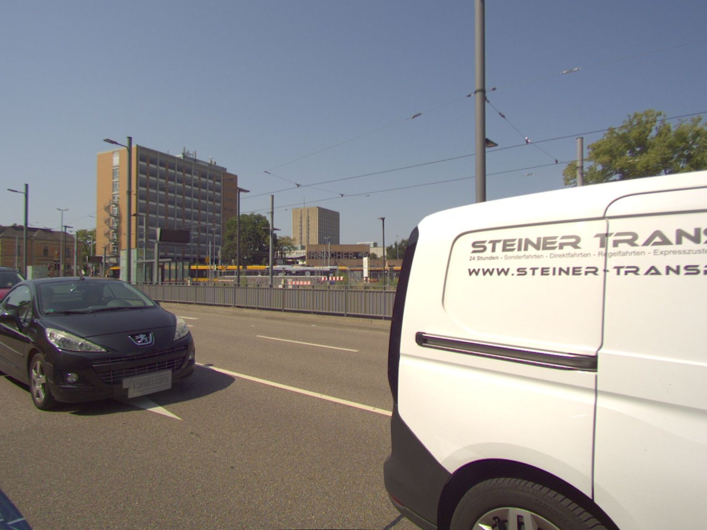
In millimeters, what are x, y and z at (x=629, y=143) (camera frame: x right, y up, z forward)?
(978, 420, 1626)

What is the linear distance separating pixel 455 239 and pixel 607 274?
0.62 meters

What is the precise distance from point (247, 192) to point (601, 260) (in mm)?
16989

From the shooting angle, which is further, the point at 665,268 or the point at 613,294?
the point at 613,294

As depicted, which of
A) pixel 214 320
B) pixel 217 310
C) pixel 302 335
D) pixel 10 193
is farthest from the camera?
pixel 10 193

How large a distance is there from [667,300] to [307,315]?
44.0 feet

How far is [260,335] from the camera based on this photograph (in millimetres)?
10944

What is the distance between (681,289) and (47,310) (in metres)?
6.86

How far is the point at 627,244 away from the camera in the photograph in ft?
5.31

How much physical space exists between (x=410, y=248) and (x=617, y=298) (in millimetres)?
902

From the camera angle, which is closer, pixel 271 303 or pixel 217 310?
pixel 271 303

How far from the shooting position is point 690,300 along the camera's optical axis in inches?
57.5

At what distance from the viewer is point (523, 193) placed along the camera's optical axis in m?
1.91

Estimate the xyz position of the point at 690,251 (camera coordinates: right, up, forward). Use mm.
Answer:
(1089, 40, 1492)

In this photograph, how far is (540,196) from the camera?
6.15 ft

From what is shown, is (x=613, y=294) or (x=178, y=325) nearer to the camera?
(x=613, y=294)

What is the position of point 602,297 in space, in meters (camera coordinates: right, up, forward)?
(0.85, -0.11, 1.56)

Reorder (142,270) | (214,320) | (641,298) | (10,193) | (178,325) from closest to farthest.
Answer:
(641,298) → (178,325) → (214,320) → (10,193) → (142,270)

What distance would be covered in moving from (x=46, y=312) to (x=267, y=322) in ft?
32.7

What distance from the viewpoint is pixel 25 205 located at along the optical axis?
3602cm

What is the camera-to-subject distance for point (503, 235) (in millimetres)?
1891

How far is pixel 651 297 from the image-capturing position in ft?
4.88

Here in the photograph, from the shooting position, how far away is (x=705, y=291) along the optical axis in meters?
1.45
